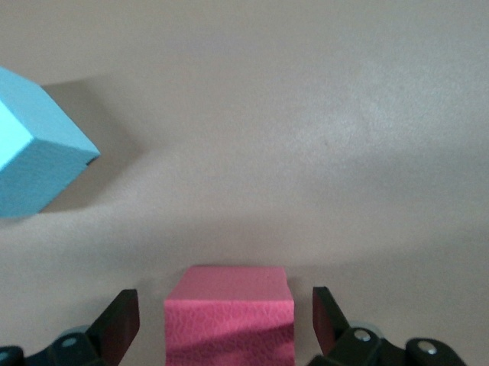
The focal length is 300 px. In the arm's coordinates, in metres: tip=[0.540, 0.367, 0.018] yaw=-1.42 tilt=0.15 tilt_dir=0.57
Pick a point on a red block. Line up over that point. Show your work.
Red block: at (229, 316)
Spot straight below the gripper: (226, 291)
Offset right in the picture ≈ 0.007 m
Offset up in the picture ≈ 0.003 m
Picture right, in the arm's axes = (cos(yaw), sin(yaw)) = (cos(-1.42), sin(-1.42)) = (0.150, -0.989)
Picture up, in the arm's axes = (-sin(yaw), cos(yaw)) = (0.989, 0.150)
Move = offset right × picture right + offset up × picture up = 0.007 × (0.150, -0.989) + 0.003 × (0.989, 0.150) = (0.004, -0.006) m
Target = tip + move = (0.540, 0.367) + (0.004, -0.006) = (0.544, 0.361) m
Length of the move = √(0.004² + (-0.006)²) = 0.007 m
Lined up already (within 0.02 m)? 0.007 < 0.02, so yes
